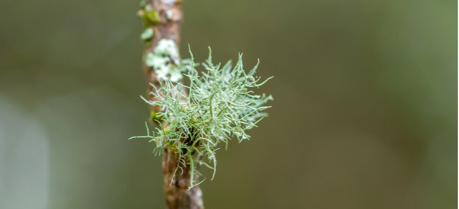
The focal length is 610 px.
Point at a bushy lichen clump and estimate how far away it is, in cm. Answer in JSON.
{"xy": [206, 111], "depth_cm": 16.2}
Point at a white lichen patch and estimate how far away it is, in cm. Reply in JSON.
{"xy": [166, 61], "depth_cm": 19.0}
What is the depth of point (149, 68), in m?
0.190
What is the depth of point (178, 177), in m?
0.169
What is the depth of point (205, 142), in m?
0.162
